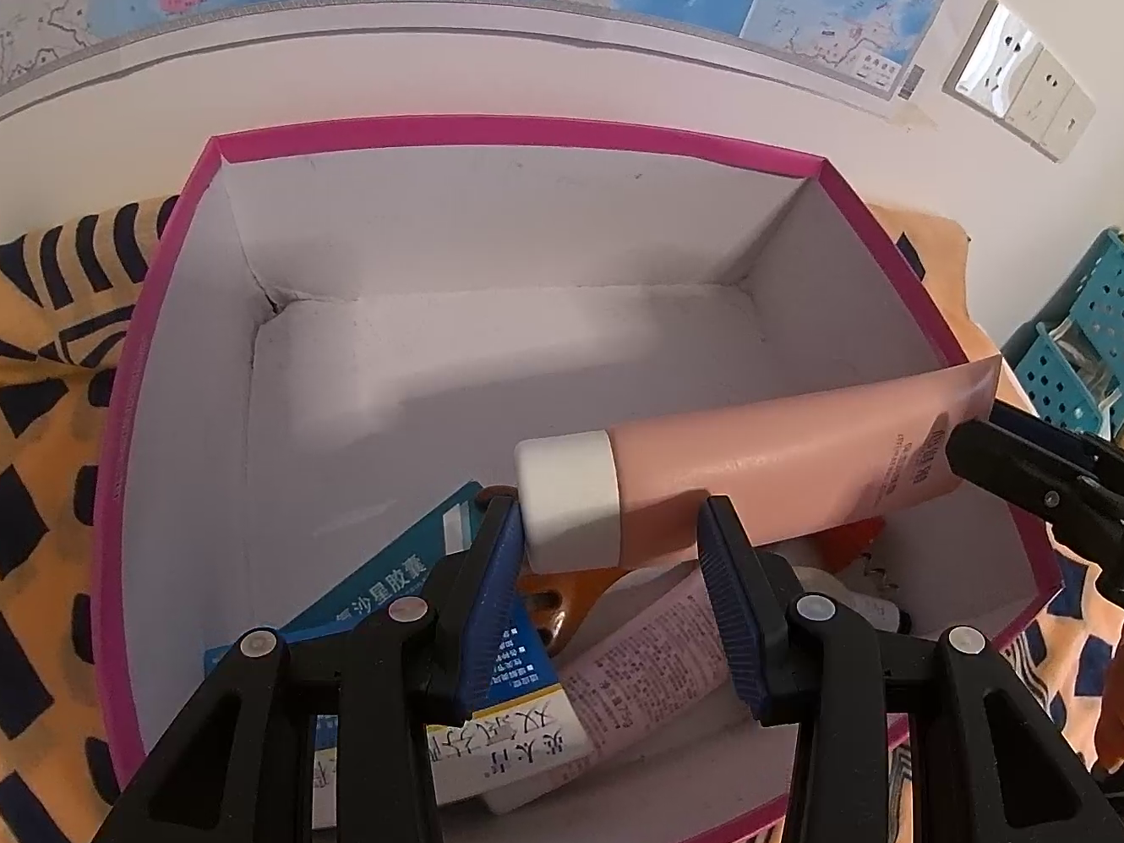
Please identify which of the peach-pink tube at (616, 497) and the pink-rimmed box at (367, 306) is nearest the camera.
the peach-pink tube

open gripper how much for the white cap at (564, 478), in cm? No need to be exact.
2 centimetres

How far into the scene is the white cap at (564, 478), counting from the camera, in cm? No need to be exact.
11 centimetres

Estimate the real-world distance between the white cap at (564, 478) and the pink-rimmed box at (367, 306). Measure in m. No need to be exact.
0.18 metres

